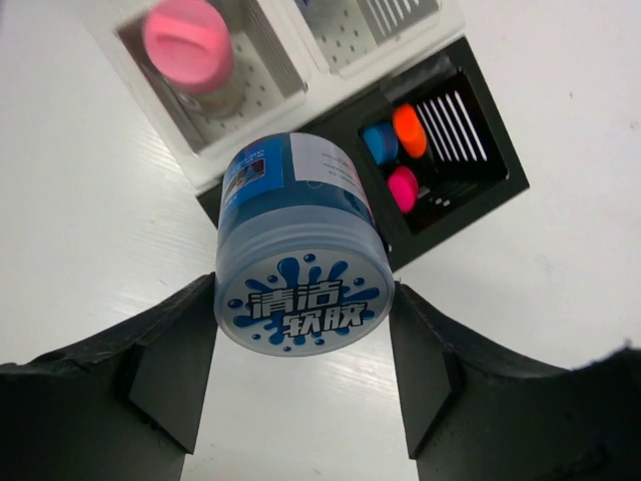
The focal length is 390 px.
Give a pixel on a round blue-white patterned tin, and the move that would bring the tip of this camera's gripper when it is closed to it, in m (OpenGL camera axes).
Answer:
(300,250), offset (0.000, 0.015, 0.034)

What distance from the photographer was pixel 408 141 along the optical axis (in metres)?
0.25

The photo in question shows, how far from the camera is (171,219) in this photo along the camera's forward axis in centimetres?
35.4

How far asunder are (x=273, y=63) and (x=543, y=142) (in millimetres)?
286

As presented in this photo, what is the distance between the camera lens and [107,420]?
70 millimetres

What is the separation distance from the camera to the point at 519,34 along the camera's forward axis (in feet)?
1.21

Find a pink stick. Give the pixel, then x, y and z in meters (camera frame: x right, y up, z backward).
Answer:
[403, 188], at (0.054, 0.036, -0.256)

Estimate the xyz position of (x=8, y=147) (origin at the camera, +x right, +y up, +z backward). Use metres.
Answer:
(-0.257, 0.079, -0.321)

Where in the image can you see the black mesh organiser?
(481, 190)

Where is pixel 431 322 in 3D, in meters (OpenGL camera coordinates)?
(0.028, -0.020, -0.099)

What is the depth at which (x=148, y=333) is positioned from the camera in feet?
0.30

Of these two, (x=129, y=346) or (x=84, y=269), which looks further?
(x=84, y=269)

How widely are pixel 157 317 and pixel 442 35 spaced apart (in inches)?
8.81

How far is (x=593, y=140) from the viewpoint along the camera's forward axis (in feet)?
1.33

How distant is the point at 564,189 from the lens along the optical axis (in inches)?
16.15

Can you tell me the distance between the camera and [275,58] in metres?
0.26

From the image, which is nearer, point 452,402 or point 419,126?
point 452,402

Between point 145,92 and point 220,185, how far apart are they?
6.3cm

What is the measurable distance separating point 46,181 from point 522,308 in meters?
0.48

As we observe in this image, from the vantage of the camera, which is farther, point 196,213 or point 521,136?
point 521,136
